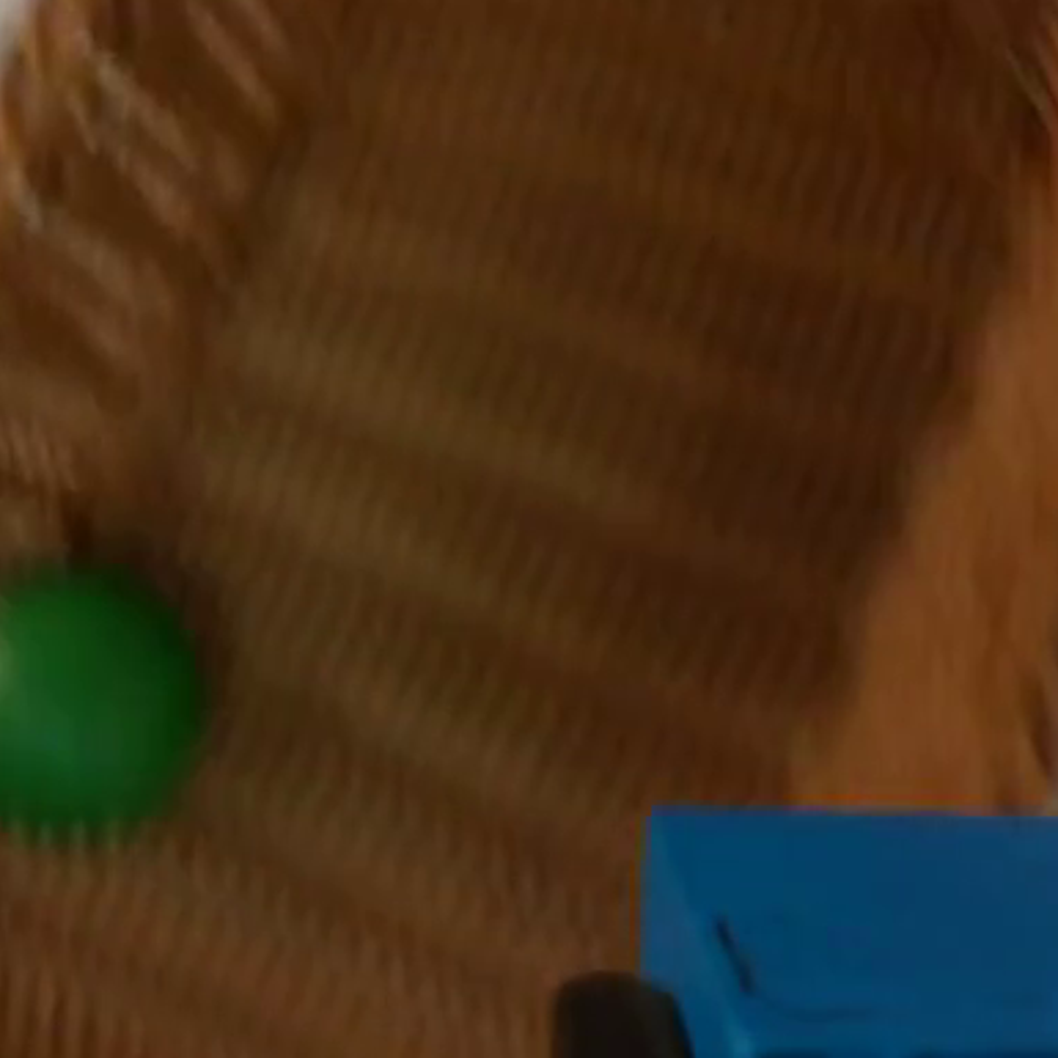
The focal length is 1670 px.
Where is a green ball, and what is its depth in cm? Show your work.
Position in the image: (72, 699)
Opposite edges: (70, 567), (70, 839)
Size in pixels = 839 - 567 = 272 px
Actual size ≈ 4.5 cm
Distance from the camera = focal length · actual size / size in pixels = 1670 · 4.5 / 272 = 27.6 cm
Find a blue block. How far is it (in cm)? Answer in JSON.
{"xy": [965, 1023], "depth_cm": 10.2}
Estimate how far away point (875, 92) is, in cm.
30.3
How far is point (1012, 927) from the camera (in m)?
0.114
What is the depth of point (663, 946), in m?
0.121
